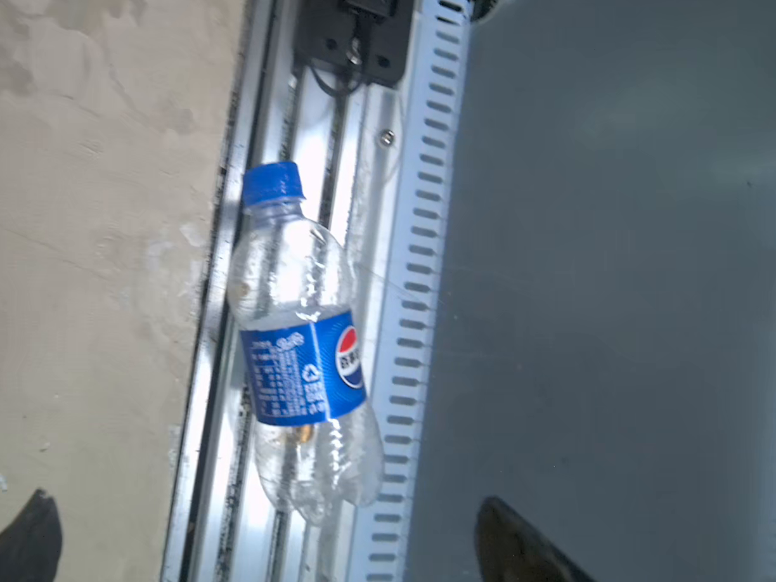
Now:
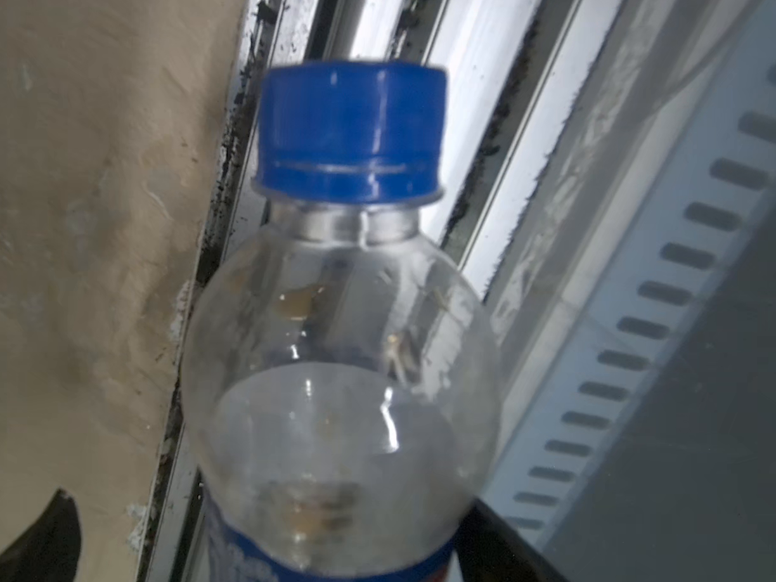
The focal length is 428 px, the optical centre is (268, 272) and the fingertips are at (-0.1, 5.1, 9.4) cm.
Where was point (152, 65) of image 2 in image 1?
[184, 182]
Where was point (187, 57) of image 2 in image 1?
[197, 181]
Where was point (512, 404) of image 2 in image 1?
[369, 335]
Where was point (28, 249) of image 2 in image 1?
[127, 264]
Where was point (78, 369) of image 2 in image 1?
[145, 329]
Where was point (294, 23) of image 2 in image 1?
[234, 174]
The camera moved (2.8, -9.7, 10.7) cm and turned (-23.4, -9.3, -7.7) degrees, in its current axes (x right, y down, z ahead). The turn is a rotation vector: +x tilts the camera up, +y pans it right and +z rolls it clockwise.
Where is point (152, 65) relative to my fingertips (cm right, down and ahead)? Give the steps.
Match in image 1: (184, 182)
Lens distortion: small
Corrected for the turn = (184, 182) rotated by (23.4, 9.3, 7.7) degrees = (274, -35)
Shift in x = 274 − 152 = 122 px
Pixels from centre = 274 − 268 = 6 px
Depth = (focal length × move right − pixels from centre × move ahead) ÷ shift = (428 × 2.8 − 6 × 10.7) ÷ 122 = (1198.4 − 64.2) ÷ 122 = 1134.2 ÷ 122 = 9.3 cm
Right of the camera ≈ -2.5 cm
Down from the camera ≈ -4.2 cm
Offset = (right, down, depth) − fingertips = (-2.5, -4.2, 9.3) − (-0.1, 5.1, 9.4) = (-2.4, -9.3, -0.1) cm
Is that point where the fingertips would close? no
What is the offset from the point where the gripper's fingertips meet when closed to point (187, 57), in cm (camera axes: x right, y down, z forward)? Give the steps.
Match in image 1: (197, 181)
Lens distortion: small
Corrected for the turn = (197, 181) rotated by (23.4, 9.3, 7.7) degrees = (289, -35)
Shift in x = 289 − 187 = 102 px
Pixels from centre = 289 − 268 = 21 px
Depth = (focal length × move right − pixels from centre × move ahead) ÷ shift = (428 × 2.8 − 21 × 10.7) ÷ 102 = (1198.4 − 224.7) ÷ 102 = 973.7 ÷ 102 = 9.5 cm
Right of the camera ≈ -1.8 cm
Down from the camera ≈ -4.5 cm
Offset = (right, down, depth) − fingertips = (-1.8, -4.5, 9.5) − (-0.1, 5.1, 9.4) = (-1.7, -9.6, 0.1) cm
Is that point where the fingertips would close? no
